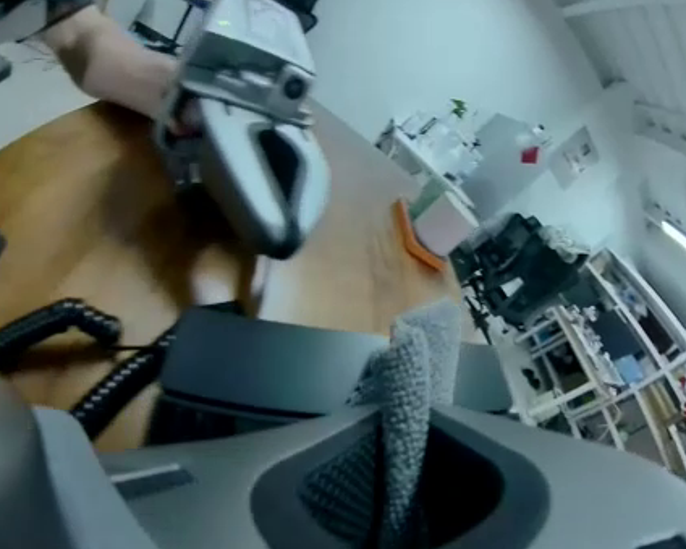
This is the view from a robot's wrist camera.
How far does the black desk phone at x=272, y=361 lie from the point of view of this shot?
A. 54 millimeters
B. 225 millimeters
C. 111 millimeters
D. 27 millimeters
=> C. 111 millimeters
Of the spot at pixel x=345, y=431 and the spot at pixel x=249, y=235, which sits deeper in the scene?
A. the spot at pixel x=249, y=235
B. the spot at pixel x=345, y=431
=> A. the spot at pixel x=249, y=235
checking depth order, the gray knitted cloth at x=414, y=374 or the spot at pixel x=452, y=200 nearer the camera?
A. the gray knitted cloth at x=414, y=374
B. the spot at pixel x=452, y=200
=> A. the gray knitted cloth at x=414, y=374
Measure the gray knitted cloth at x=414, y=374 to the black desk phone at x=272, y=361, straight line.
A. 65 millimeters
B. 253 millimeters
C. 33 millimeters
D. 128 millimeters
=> A. 65 millimeters
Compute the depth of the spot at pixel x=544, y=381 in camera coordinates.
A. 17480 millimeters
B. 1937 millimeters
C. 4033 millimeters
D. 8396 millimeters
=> B. 1937 millimeters
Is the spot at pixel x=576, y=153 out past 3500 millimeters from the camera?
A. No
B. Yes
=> A. No
